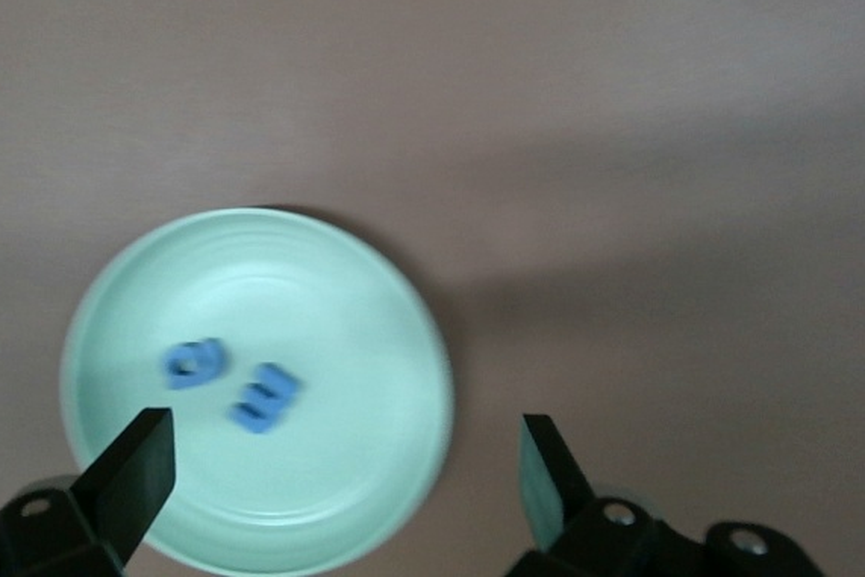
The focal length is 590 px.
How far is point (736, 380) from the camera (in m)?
0.318
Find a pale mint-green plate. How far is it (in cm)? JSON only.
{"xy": [352, 305], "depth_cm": 31.2}
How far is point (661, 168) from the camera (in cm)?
30.8
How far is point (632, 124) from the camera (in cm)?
30.7
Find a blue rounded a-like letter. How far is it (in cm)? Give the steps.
Pixel: (193, 362)
Edges: (164, 369), (225, 357)
Apparent span = sqrt((225 - 164)^2 + (369 - 357)^2) = 62 px
Actual span ≈ 3.4 cm
Depth = focal length * actual span / apparent span = 590 * 3.4 / 62 = 32.4 cm
